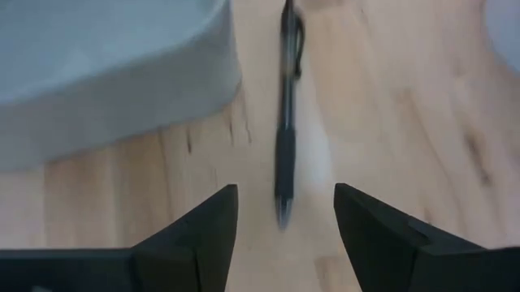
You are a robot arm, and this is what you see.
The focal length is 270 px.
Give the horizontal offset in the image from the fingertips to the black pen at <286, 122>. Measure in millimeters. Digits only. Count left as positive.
-5
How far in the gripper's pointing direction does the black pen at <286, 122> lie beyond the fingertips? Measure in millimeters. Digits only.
59
